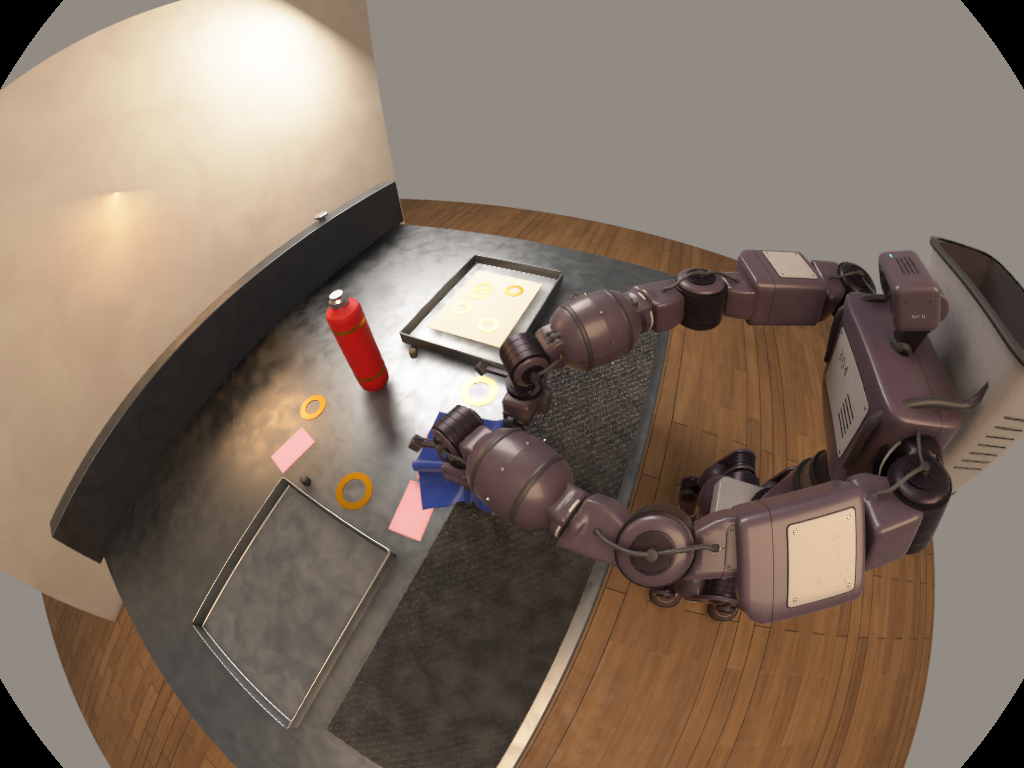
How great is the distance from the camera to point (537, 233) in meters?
3.008

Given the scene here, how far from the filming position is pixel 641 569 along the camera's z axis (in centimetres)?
35.7

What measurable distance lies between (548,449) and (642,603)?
3.696ft

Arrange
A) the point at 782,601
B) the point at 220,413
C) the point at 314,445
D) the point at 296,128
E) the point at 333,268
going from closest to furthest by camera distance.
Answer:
1. the point at 782,601
2. the point at 314,445
3. the point at 220,413
4. the point at 333,268
5. the point at 296,128

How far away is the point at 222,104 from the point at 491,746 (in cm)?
256.9

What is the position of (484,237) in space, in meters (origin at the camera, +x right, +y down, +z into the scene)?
(-0.115, -0.611, 1.398)

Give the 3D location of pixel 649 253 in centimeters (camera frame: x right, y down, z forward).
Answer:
(118.1, -112.1, 276.5)

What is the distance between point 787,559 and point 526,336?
490mm

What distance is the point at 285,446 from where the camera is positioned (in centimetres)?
77.9

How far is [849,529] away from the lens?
24.1 cm

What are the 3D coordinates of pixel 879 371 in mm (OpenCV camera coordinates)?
(520, -18, 311)

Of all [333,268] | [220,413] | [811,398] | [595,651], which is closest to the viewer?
[220,413]

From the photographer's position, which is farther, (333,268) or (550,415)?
(333,268)

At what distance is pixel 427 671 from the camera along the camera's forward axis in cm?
46.8

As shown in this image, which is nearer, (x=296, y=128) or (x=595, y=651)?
(x=595, y=651)

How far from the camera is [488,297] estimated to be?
3.570ft

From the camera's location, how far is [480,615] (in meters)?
0.539

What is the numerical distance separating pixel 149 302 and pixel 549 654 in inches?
83.57

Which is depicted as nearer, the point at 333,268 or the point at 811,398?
the point at 333,268

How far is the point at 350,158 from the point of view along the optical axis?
6.405ft

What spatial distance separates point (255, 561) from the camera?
581mm

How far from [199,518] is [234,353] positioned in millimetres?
581

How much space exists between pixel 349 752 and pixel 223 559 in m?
0.520
